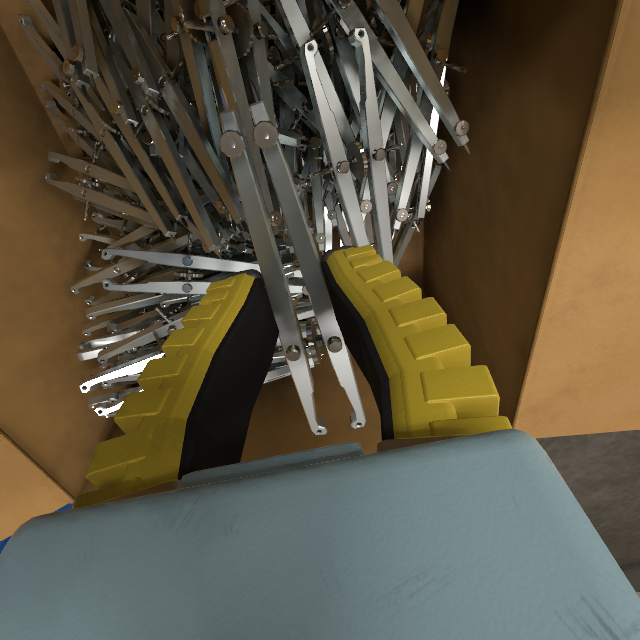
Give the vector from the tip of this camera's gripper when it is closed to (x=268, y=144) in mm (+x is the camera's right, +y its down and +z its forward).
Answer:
(-7, -43, -33)

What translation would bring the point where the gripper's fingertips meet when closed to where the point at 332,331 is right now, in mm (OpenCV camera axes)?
(13, 14, 6)

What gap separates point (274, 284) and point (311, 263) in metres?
0.02

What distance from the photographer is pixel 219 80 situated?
6.42 inches

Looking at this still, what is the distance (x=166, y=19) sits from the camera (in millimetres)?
197

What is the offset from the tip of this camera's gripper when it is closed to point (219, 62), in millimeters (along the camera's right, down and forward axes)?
(-35, -100, 12)

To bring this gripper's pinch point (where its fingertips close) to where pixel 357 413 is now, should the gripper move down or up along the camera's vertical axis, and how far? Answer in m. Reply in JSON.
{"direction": "down", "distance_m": 0.053}

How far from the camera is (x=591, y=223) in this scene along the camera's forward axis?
0.513 ft

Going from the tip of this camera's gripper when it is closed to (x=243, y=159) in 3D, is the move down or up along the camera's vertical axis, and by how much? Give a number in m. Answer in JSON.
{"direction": "up", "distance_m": 0.041}

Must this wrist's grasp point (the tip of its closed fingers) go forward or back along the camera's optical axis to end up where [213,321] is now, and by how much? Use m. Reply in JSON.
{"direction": "back", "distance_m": 0.029}

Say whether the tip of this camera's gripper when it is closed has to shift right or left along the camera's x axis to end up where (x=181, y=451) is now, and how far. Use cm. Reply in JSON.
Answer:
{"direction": "left", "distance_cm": 2.1}

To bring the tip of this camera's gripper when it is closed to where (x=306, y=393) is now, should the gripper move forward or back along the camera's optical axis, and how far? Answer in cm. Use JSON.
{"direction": "forward", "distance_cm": 2.4}

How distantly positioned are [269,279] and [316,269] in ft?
0.06

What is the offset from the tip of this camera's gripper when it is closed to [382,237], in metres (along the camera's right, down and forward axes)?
(0.044, -0.039, 0.069)

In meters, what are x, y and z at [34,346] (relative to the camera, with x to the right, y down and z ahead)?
(-0.198, 0.018, 0.249)

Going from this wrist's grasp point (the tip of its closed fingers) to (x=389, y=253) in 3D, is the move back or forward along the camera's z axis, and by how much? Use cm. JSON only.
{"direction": "forward", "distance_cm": 7.5}

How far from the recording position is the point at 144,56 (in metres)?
0.19

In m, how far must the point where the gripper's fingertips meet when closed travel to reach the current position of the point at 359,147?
0.09

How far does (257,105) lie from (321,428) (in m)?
0.14

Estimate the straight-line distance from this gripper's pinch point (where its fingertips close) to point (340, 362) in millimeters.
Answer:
35
